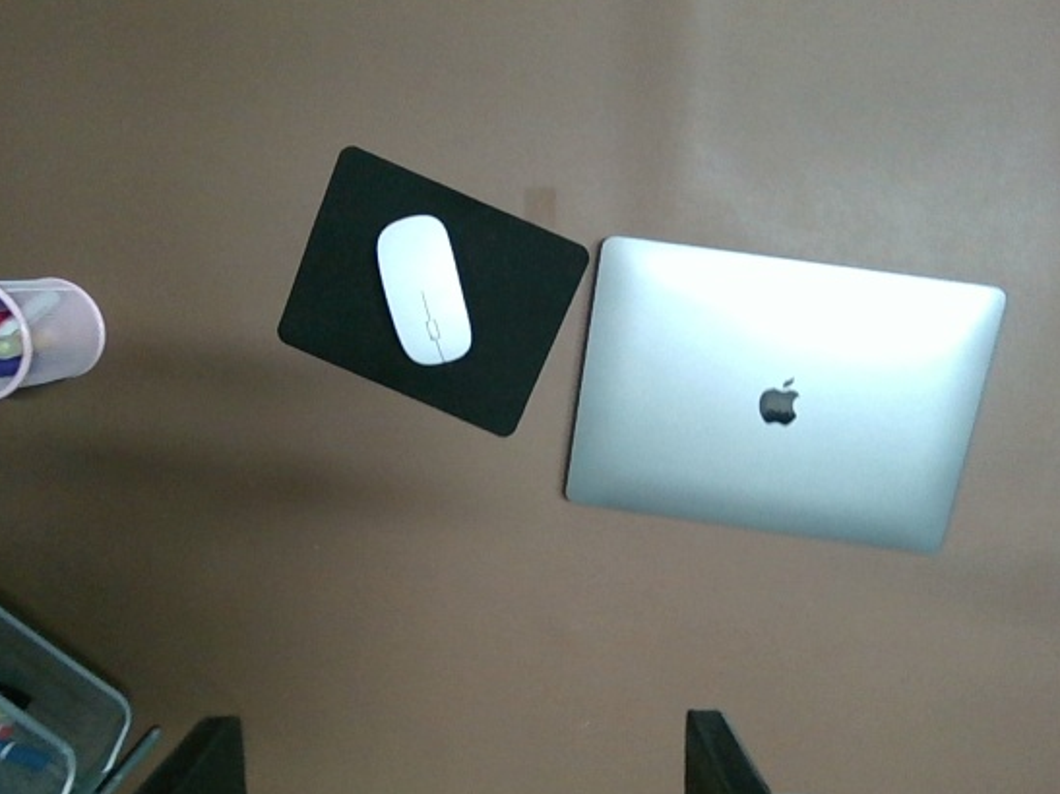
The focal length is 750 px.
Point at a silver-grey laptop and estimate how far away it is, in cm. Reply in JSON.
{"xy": [770, 394], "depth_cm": 57.7}
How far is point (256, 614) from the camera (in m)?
0.65
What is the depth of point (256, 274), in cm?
59.2
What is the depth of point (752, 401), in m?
0.58
